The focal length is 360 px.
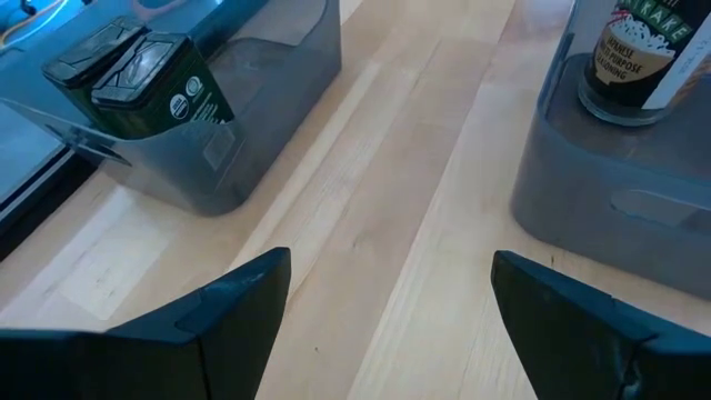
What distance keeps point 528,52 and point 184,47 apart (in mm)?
248

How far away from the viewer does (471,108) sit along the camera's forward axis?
0.258m

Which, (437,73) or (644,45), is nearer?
(644,45)

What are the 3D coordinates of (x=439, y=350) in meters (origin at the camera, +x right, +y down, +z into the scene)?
(0.039, 0.071, 0.174)

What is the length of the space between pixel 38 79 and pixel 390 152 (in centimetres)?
21.4

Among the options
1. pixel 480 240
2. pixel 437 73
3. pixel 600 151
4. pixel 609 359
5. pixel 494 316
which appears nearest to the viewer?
pixel 609 359

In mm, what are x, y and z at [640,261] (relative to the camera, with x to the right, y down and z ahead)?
(132, 27, 167)

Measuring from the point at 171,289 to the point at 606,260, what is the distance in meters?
0.236

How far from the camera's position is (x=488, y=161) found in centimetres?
23.1

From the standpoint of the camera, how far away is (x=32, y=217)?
0.782ft

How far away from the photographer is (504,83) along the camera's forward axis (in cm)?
26.7

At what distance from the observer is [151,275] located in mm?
214

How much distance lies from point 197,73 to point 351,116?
107 millimetres

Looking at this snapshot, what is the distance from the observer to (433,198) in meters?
0.221

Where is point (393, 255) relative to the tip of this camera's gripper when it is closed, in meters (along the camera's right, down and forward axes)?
(0.010, 0.010, 0.094)

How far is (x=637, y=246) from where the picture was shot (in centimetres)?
15.9

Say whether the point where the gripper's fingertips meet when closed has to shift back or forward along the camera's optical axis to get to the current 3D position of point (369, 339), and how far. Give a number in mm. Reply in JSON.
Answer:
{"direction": "forward", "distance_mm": 71}

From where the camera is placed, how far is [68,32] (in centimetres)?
22.0

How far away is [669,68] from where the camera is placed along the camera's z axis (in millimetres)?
190

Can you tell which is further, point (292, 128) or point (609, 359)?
point (292, 128)

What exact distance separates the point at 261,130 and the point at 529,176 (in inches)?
6.13

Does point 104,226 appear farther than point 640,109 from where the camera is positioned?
Yes

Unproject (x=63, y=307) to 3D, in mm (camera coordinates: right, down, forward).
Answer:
(-173, 61, 209)

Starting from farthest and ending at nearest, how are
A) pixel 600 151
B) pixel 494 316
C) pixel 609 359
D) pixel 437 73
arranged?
pixel 437 73 → pixel 600 151 → pixel 494 316 → pixel 609 359

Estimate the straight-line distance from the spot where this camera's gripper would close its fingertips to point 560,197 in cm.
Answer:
9.3

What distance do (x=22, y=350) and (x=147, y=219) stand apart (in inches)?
8.94

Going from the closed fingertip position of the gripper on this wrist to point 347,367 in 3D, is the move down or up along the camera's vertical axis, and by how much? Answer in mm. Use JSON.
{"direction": "down", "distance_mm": 61}
